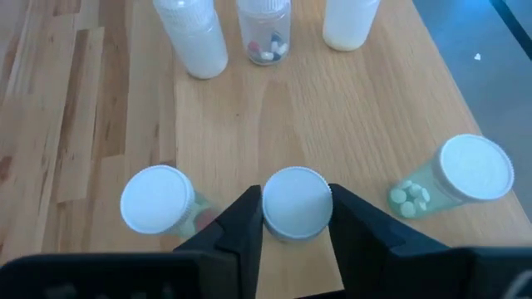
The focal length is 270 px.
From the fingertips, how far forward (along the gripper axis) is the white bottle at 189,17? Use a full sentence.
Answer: The axial distance from the jaws to the white bottle at 189,17 is 7 centimeters.
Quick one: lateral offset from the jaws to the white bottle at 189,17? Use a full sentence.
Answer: With respect to the gripper tips, the lateral displacement of the white bottle at 189,17 is 6 centimeters left.
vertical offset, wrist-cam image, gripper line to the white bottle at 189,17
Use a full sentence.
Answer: Measured in the wrist cam image, the white bottle at 189,17's vertical distance from the end effector's aim line is 7 centimeters up.
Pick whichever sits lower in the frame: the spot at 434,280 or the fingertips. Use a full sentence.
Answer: The spot at 434,280 is lower in the frame.
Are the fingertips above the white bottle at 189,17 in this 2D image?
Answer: No.
